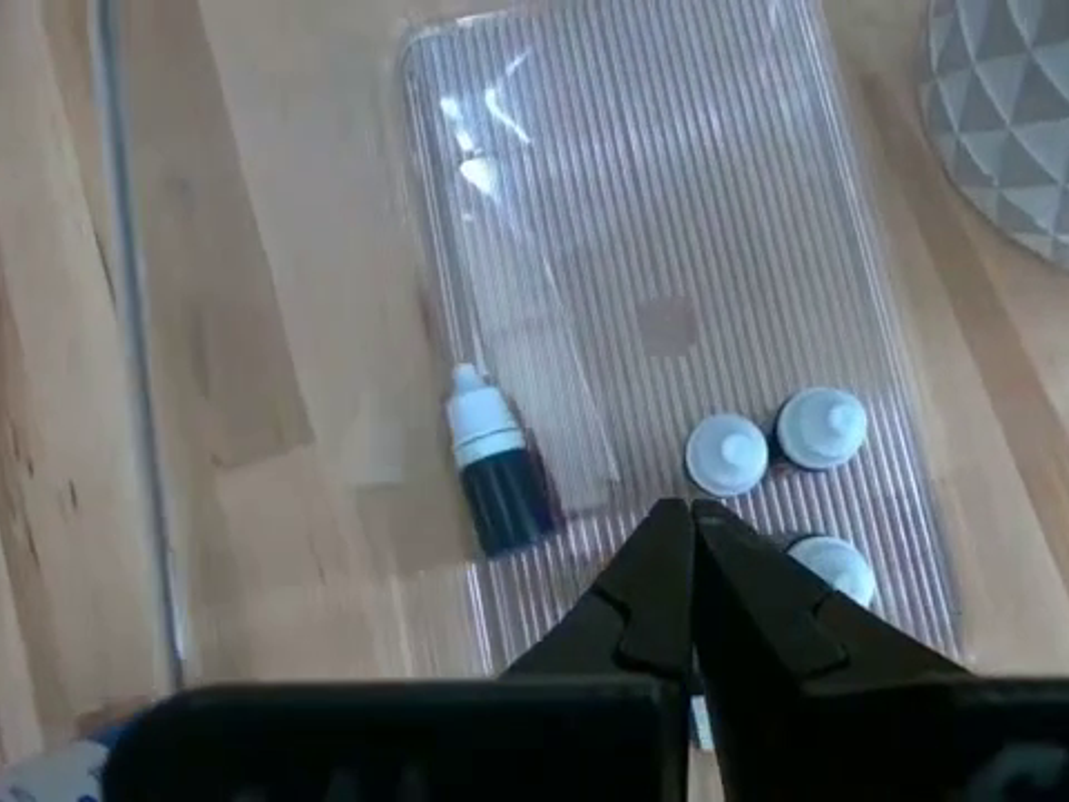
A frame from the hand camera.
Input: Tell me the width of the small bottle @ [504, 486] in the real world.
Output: 1.7 centimeters
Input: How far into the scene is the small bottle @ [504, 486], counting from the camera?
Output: 17.3 centimeters
